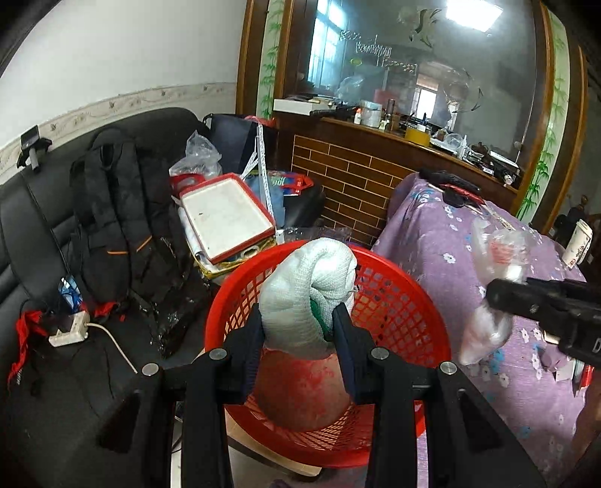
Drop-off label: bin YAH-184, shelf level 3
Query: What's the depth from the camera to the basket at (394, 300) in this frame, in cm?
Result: 23.2
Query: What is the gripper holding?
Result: A bundled white cloth
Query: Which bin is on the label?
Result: YAH-184
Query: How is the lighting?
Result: The room is unevenly lit, with a bright light reflected in the mirror and darker areas around the sofa.
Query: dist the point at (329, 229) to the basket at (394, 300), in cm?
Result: 63.5
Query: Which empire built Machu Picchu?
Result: Machu Picchu was built by the Inca Empire.
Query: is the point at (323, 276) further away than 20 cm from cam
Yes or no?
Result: no
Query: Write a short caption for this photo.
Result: A robot gripper works over a red plastic basket in a cluttered room with a black sofa and a large mirror.
